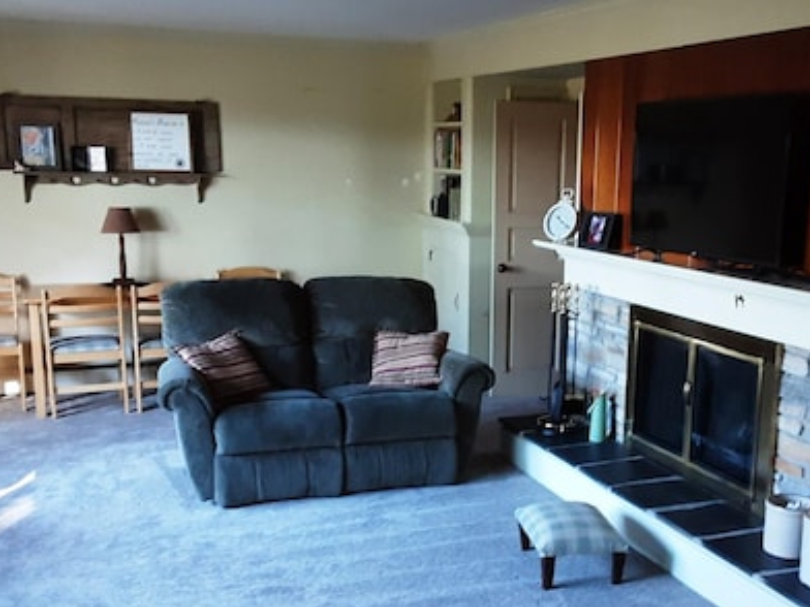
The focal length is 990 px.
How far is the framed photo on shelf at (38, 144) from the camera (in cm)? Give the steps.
Endpoints: (38, 124), (38, 169)
Actual size ≈ 28.5 cm
Size in the image = 169 - 124 = 45 px
Depth = focal length * actual size / size in the image = 990 * 28.5 / 45 = 627.0 cm
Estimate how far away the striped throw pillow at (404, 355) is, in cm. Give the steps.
Endpoints: (372, 351), (446, 350)
Actual size ≈ 37.8 cm
Size in the image = sqrt((446 - 372)^2 + (351 - 350)^2) = 74 px
Depth = focal length * actual size / size in the image = 990 * 37.8 / 74 = 505.7 cm
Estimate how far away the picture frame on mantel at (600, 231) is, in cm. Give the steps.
Endpoints: (578, 231), (621, 231)
Actual size ≈ 20.9 cm
Size in the image = 621 - 578 = 43 px
Depth = focal length * actual size / size in the image = 990 * 20.9 / 43 = 481.2 cm
